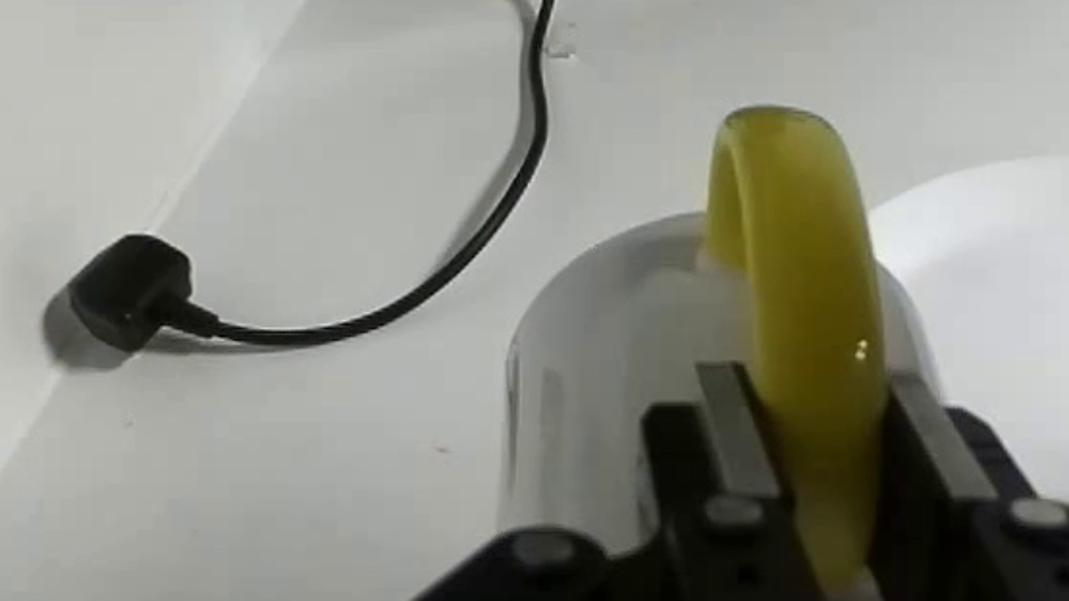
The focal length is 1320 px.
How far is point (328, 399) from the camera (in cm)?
55.6
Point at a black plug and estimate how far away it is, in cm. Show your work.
Pixel: (128, 291)
Endpoints: (81, 323), (191, 275)
Size in pixels = sqrt((191 - 81)^2 + (323 - 275)^2) = 120 px
True size ≈ 5.1 cm
Depth = focal length * true size / size in pixels = 1320 * 5.1 / 120 = 56.1 cm
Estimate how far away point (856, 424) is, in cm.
15.1
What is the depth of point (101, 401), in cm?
58.7
